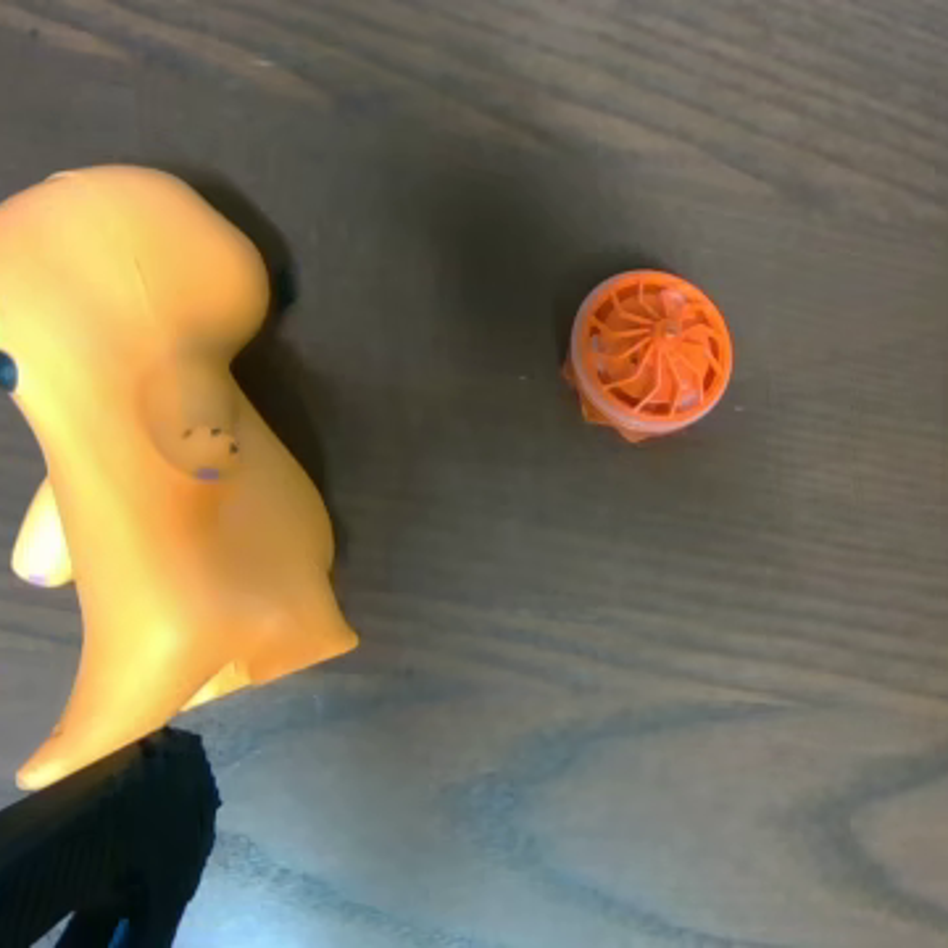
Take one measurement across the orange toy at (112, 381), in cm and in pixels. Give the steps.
Actual size ~ 12.8 cm
Opposite edges: (66, 175), (187, 707)
Size in pixels = sqrt((187 - 66)**2 + (707 - 175)**2) = 546 px
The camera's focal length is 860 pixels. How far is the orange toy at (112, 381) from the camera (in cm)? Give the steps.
Distance = focal length * actual size / size in pixels = 860 * 12.8 / 546 = 20.2 cm
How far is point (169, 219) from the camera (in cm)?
21.0
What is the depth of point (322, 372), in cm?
26.4
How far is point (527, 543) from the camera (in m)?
0.270
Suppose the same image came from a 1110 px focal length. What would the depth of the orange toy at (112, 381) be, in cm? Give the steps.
Distance = focal length * actual size / size in pixels = 1110 * 12.8 / 546 = 26.0 cm
